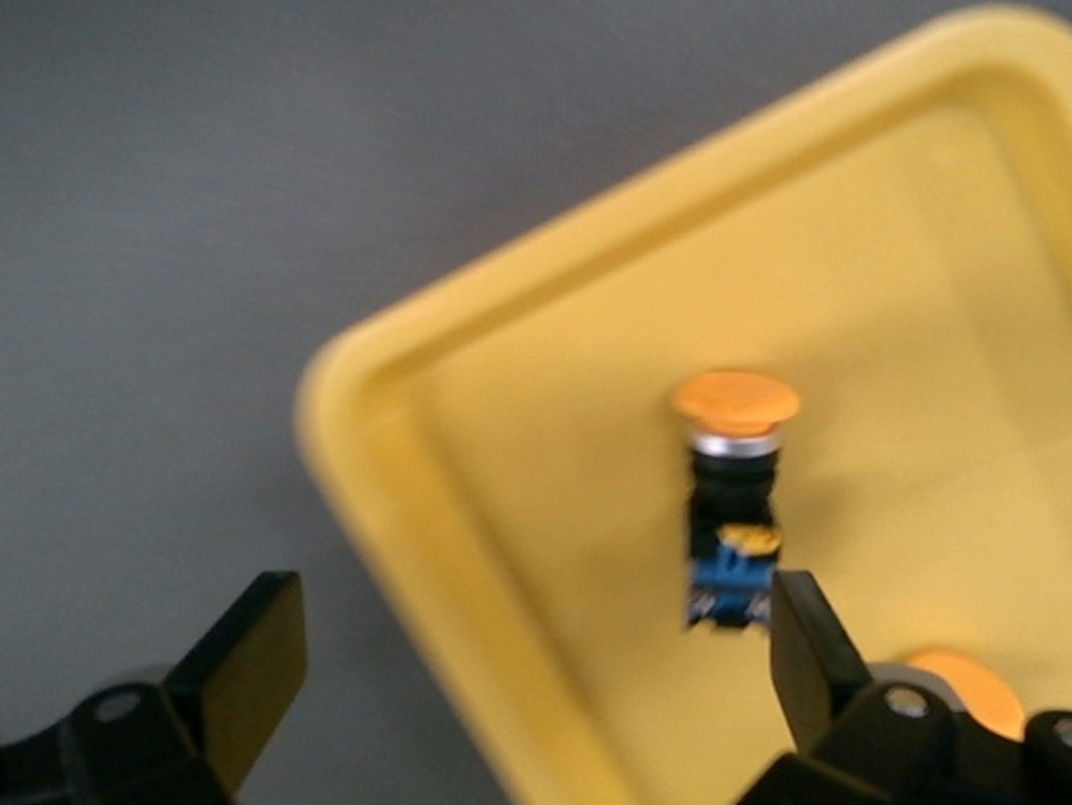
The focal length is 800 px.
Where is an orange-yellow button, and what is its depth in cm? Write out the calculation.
Location: (729, 402)
Opposite edges: (673, 404), (799, 404)
Apparent size = 799 − 673 = 126 px
True size ≈ 3.9 cm
Distance = focal length × true size / apparent size = 800 × 3.9 / 126 = 24.8 cm
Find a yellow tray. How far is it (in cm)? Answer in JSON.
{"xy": [931, 241], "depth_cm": 25.2}
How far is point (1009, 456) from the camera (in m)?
0.264
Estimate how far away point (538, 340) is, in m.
0.274
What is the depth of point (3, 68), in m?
0.281
